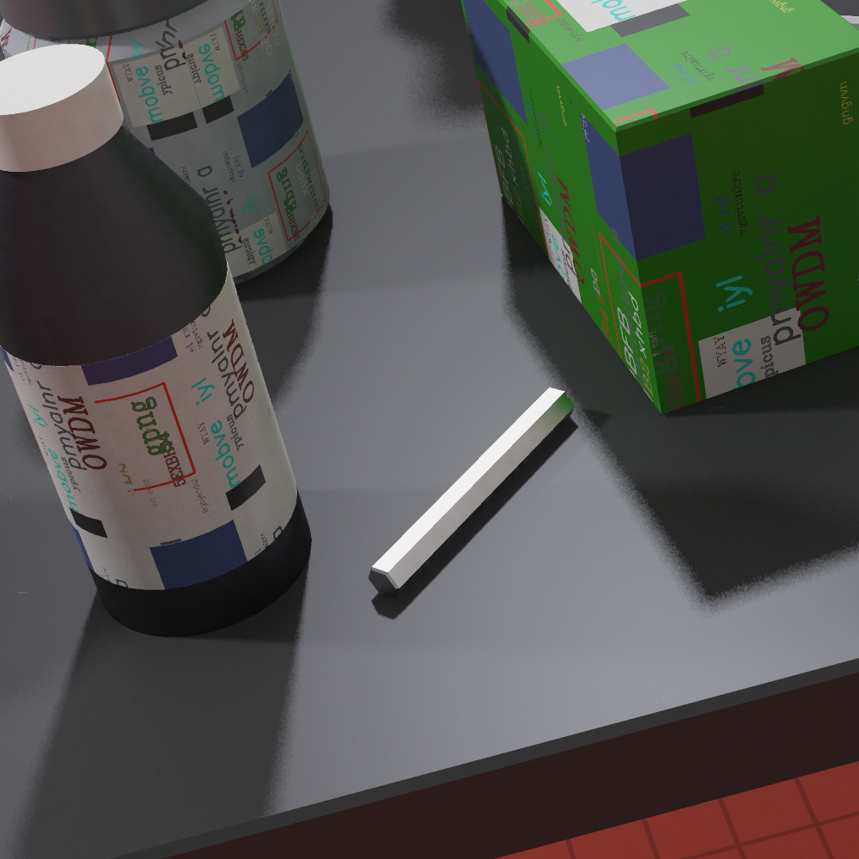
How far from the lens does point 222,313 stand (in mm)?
421

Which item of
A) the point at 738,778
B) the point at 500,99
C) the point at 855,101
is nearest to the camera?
the point at 738,778

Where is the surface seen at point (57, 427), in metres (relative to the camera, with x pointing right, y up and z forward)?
(-0.081, 0.000, 0.422)

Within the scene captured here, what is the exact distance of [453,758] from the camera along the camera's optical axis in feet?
1.327

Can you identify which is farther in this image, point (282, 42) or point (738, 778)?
point (282, 42)

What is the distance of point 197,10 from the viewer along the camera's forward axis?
20.85 inches

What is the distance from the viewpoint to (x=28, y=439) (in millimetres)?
533

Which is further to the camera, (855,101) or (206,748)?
(855,101)

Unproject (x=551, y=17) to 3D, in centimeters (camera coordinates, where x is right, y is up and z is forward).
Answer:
(3.0, 10.3, 48.9)

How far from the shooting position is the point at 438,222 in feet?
1.907

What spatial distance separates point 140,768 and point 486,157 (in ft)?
0.844

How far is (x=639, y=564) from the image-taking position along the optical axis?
44.1 cm

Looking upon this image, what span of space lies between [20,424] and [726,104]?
21.8 cm

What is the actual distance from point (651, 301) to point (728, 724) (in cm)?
10.9

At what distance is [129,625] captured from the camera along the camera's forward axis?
458 millimetres

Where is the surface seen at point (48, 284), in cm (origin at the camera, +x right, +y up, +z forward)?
(-7.8, 3.0, 39.9)

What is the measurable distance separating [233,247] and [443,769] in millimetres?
211

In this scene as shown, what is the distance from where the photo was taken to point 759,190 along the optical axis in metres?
0.455

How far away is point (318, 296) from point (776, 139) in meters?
0.161

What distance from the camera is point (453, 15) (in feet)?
2.285

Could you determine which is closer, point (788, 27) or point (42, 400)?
point (42, 400)

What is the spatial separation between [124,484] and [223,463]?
2.2cm

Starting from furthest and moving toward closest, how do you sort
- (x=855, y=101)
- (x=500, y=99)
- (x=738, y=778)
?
(x=500, y=99) → (x=855, y=101) → (x=738, y=778)
